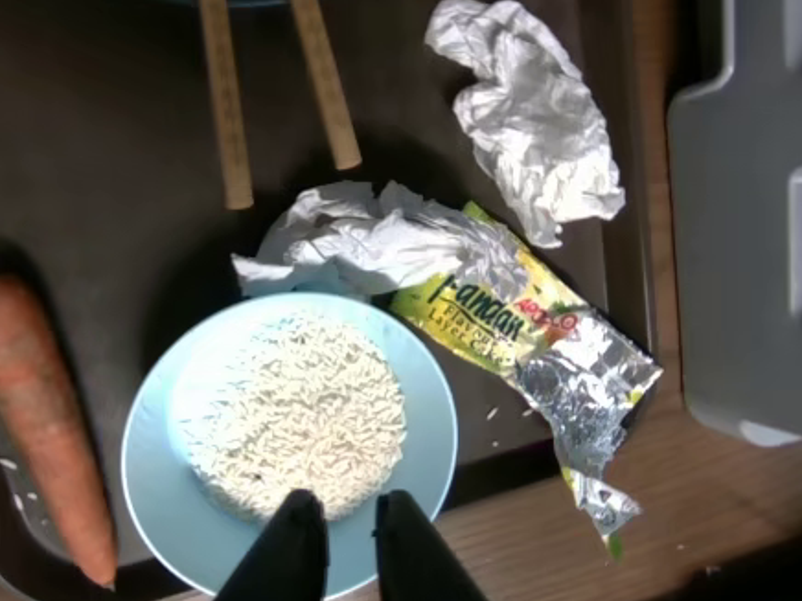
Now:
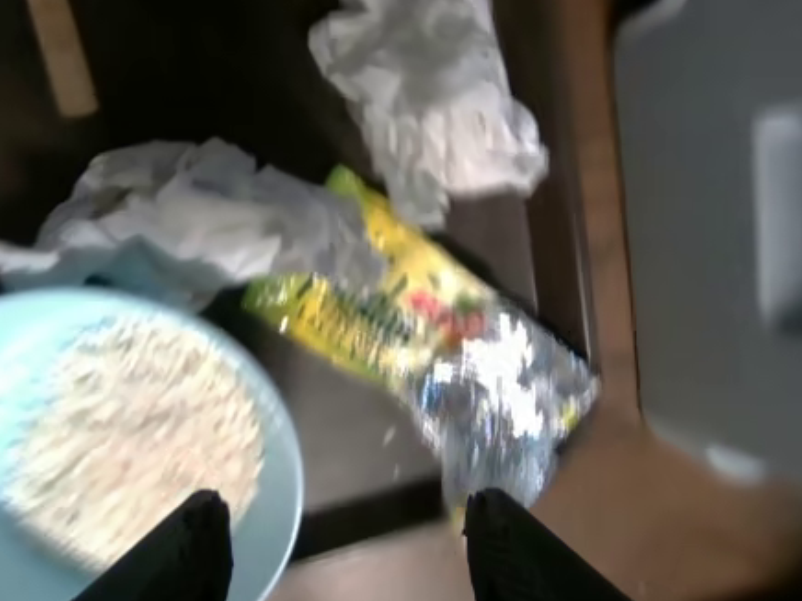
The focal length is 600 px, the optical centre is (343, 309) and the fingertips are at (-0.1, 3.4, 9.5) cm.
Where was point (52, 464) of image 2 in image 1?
[239, 435]
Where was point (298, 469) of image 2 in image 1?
[452, 432]
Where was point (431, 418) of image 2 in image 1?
[533, 399]
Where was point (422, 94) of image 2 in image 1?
[549, 151]
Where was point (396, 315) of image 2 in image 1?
[507, 317]
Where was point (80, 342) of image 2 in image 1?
[265, 337]
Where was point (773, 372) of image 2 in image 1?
[798, 359]
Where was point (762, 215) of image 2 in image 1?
[790, 244]
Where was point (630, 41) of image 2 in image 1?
[682, 108]
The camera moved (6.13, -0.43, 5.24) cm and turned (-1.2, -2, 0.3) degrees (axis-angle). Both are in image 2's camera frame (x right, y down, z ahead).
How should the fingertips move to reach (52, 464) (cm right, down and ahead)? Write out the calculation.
In image 1: (239, 435)
Lens distortion: small
Corrected for the turn = (239, 435) rotated by (1.2, 2, -0.3) degrees = (261, 422)
Disparity in x = 261 - 52 = 209 px
Pixels from centre = 261 - 343 = -82 px
Depth = (focal length * move right - pixels from centre * move ahead) / disparity = (600 * 6.13 - (-82) * 5.24) / 209 = (3678 - (-429.68)) / 209 = 4107.68 / 209 = 19.7 cm
Right of the camera = (x - centre x) * depth / focal length = (52 - 343) * 19.7 / 600 = -9.6 cm
Down from the camera = (y - centre y) * depth / focal length = (464 - 309) * 19.7 / 600 = 5.1 cm
Offset = (right, down, depth) - fingertips = (-9.6, 5.1, 19.7) - (-0.1, 3.4, 9.5) = (-9.5, 1.7, 10.2) cm
If I closed now, would that point be between the fingertips? no
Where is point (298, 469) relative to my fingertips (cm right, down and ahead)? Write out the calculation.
In image 1: (452, 432)
Lens distortion: small
Corrected for the turn = (452, 432) rotated by (1.2, 2, -0.3) degrees = (474, 419)
Disparity in x = 474 - 298 = 176 px
Pixels from centre = 474 - 343 = 131 px
Depth = (focal length * move right - pixels from centre * move ahead) / disparity = (600 * 6.13 - 131 * 5.24) / 176 = (3678 - 686.44) / 176 = 2991.56 / 176 = 17.0 cm
Right of the camera = (x - centre x) * depth / focal length = (298 - 343) * 17.0 / 600 = -1.3 cm
Down from the camera = (y - centre y) * depth / focal length = (469 - 309) * 17.0 / 600 = 4.5 cm
Offset = (right, down, depth) - fingertips = (-1.3, 4.5, 17.0) - (-0.1, 3.4, 9.5) = (-1.2, 1.1, 7.5) cm
If I closed now, would that point be between the fingertips? no
